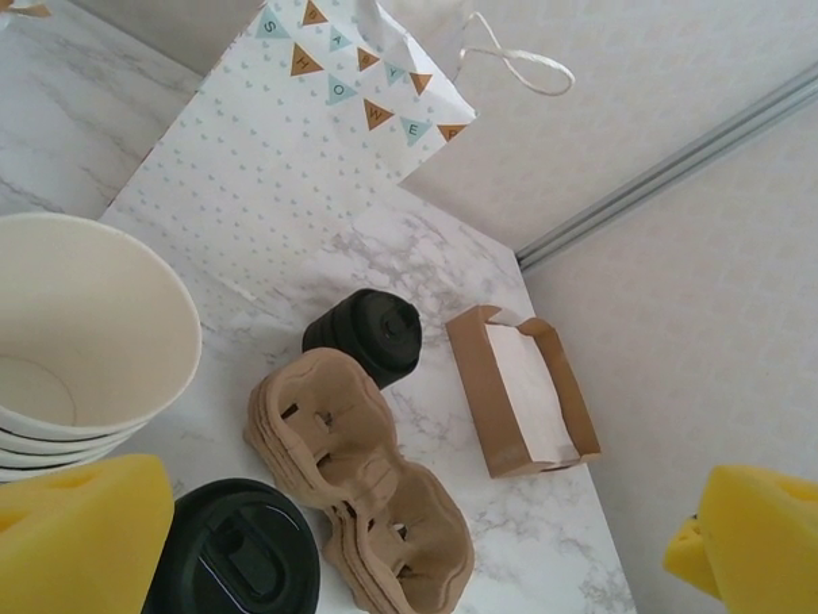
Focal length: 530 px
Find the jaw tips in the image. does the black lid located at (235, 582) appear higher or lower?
lower
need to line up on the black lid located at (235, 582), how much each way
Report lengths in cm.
8.5 cm to the left, 13.3 cm down
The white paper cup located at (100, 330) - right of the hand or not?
no
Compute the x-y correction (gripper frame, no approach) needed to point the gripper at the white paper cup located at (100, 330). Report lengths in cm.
15.3 cm to the left, 4.8 cm down
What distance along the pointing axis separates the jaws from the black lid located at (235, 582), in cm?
about 7.0 cm
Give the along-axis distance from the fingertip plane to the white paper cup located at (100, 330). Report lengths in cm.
about 13.4 cm
